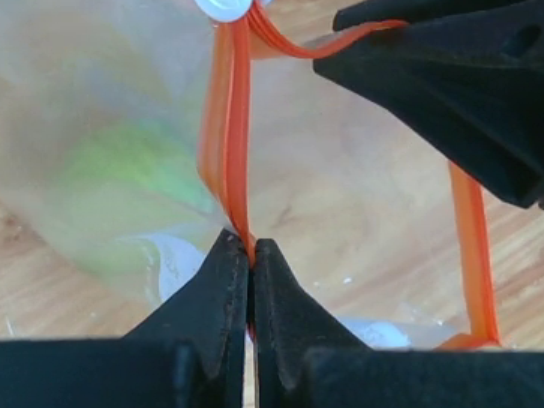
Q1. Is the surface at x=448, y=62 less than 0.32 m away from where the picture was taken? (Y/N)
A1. Y

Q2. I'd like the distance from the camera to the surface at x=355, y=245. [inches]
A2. 18.4 in

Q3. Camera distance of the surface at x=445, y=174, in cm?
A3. 49.5 cm

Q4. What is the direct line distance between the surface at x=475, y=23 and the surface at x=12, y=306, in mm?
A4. 351 mm

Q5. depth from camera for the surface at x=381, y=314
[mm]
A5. 470 mm

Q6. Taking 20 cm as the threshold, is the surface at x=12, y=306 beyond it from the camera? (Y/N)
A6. Y

